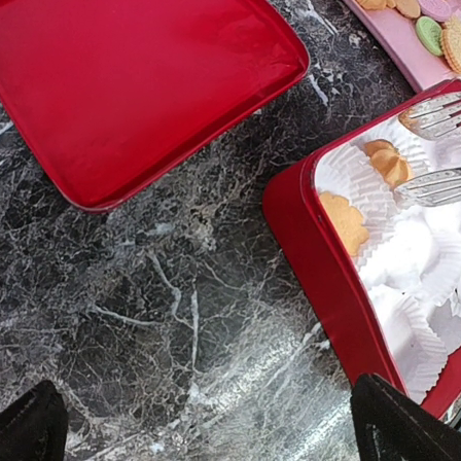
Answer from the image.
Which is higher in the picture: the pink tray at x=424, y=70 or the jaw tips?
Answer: The pink tray at x=424, y=70 is higher in the picture.
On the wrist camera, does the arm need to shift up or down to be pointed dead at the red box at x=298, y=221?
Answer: Looks like up.
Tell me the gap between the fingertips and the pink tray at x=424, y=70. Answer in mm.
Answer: 325mm.
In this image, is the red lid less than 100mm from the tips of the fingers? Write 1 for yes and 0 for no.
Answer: 0
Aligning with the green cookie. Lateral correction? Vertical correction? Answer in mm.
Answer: 221mm to the right and 145mm up.
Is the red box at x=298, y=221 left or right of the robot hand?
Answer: Right, that's it.
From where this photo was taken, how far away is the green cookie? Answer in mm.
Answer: That's 266mm.
